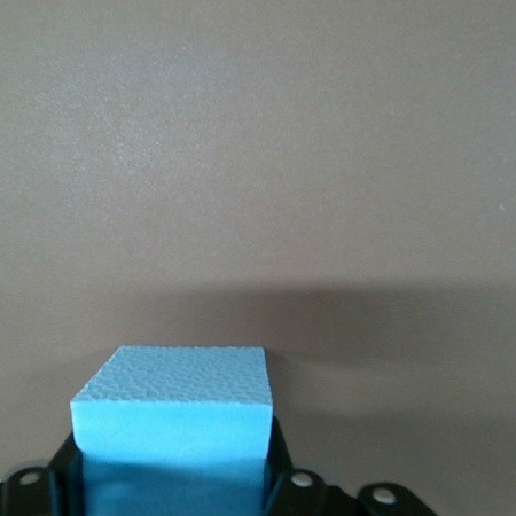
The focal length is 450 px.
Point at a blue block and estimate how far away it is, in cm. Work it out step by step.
Position in the image: (174, 421)
Edges: (79, 448), (267, 448)
Apparent size = 267 - 79 = 188 px
Physical size: about 5.5 cm
Distance from the camera = focal length * physical size / apparent size = 450 * 5.5 / 188 = 13.2 cm
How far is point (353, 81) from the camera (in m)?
0.168
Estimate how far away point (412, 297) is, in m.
0.175
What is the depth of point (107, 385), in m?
0.140
